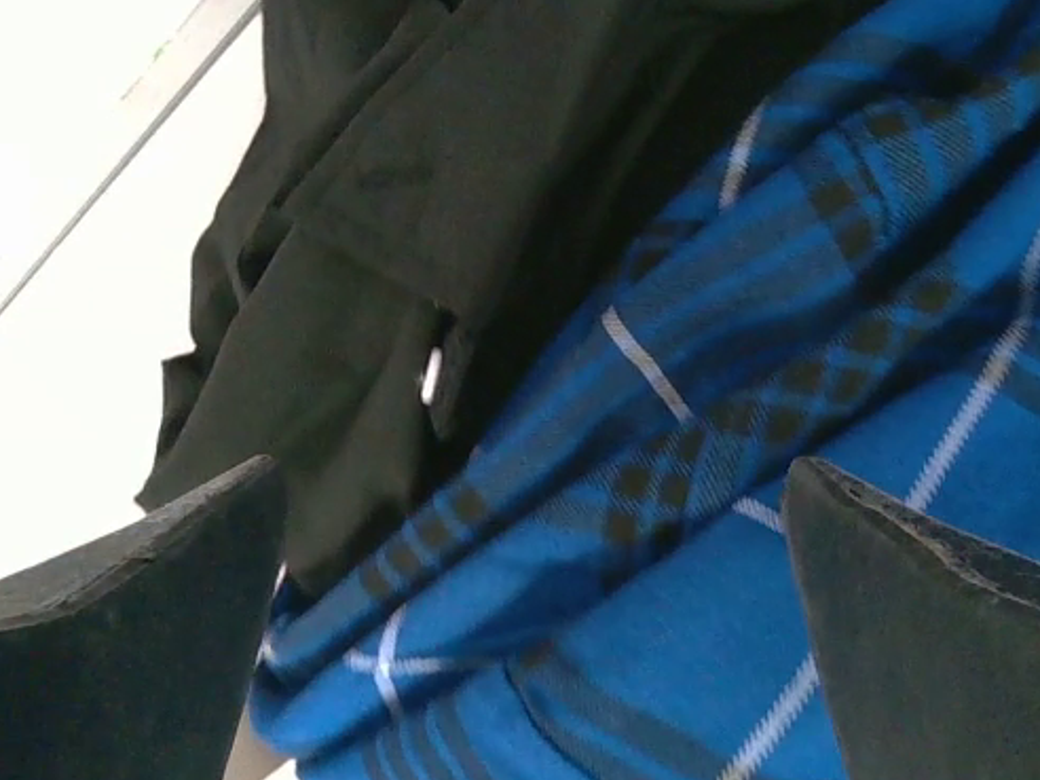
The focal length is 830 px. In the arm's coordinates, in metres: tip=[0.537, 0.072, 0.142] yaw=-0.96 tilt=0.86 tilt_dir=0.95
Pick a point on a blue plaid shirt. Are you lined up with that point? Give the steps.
Blue plaid shirt: at (876, 423)
Going straight down, the gripper lands at: (597, 439)
Error right in the picture ≈ 0.059 m
Error up in the picture ≈ 0.005 m
Picture right, in the arm's axes = (cos(yaw), sin(yaw)) = (cos(-0.96), sin(-0.96)) = (0.574, -0.819)
Picture up, in the arm's axes = (-sin(yaw), cos(yaw)) = (0.819, 0.574)
Move = error right × picture right + error up × picture up = 0.059 × (0.574, -0.819) + 0.005 × (0.819, 0.574) = (0.038, -0.045) m
Target = tip + move = (0.537, 0.072) + (0.038, -0.045) = (0.575, 0.027) m
Distance to move = √(0.038² + (-0.045)²) = 0.059 m
Lined up (within 0.02 m)? 0.059 ≥ 0.02, so no
